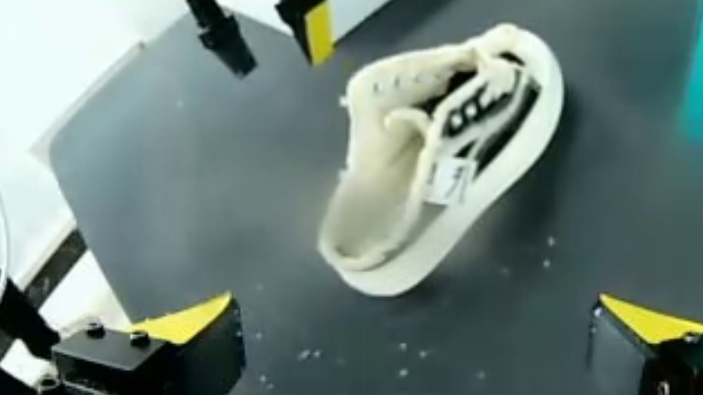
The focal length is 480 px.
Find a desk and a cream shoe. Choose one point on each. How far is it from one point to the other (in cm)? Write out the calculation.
Desk: at (531, 380), depth ≈ 26.6 cm
Cream shoe: at (436, 158), depth ≈ 32.1 cm
Offset in the image plane ≈ 15.1 cm
Depth offset = 32.1 − 26.6 = 5.5 cm
Straight-line distance = √(offset in the image plane² + depth offset²) = √(15.1² + 5.5²) = 16.1 cm
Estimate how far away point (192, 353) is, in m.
0.080
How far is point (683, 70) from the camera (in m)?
0.403
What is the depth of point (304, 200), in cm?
40.9
